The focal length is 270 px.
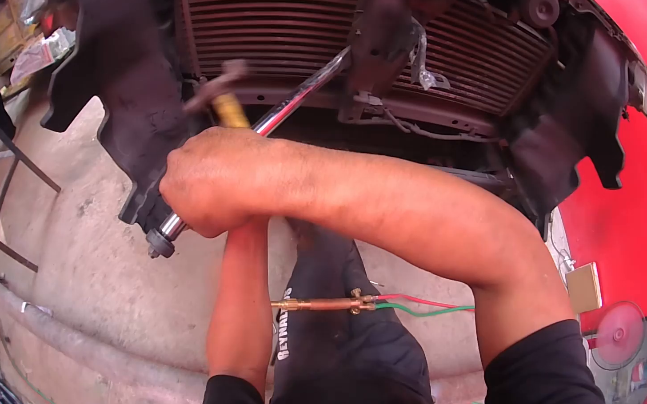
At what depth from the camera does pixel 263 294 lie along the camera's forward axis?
337 millimetres

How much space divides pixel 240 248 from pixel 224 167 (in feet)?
0.50

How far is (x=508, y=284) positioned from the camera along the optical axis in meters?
0.16

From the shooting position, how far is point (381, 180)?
0.595 feet

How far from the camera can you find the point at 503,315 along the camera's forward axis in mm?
158

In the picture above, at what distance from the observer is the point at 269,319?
34.2 centimetres

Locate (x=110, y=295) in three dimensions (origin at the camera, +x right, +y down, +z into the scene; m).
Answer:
(-0.904, 0.373, 0.829)

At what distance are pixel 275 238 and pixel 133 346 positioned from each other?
760 mm

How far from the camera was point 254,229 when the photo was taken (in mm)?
325

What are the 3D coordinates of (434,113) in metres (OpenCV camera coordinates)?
(0.222, -0.184, 0.502)

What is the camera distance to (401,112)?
50.5cm

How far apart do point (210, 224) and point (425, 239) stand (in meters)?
0.17

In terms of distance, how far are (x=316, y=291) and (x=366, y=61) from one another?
0.52 metres

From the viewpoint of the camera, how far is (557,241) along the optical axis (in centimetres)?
119.4

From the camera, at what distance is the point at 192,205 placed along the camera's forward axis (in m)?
0.20

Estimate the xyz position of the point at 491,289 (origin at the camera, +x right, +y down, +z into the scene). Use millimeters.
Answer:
(135, 70, 181)

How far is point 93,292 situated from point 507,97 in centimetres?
156.0
